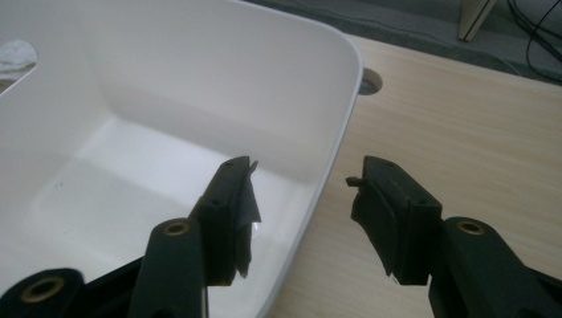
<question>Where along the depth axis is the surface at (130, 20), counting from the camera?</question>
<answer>24.3 cm.</answer>
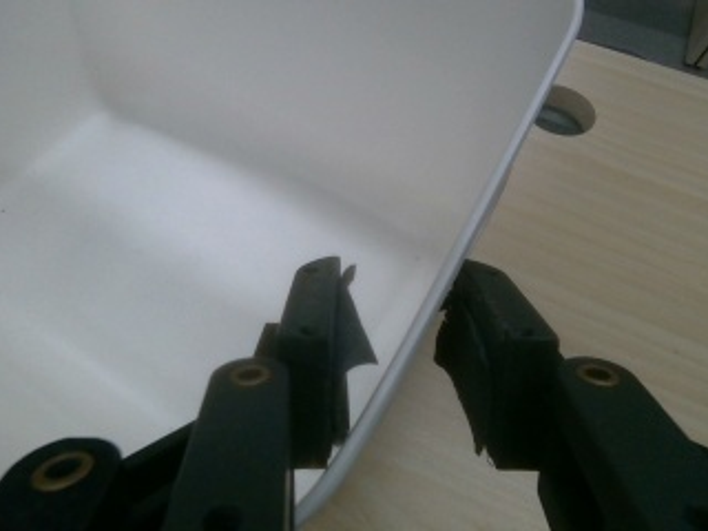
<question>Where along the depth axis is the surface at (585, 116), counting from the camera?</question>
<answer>33.2 cm.</answer>
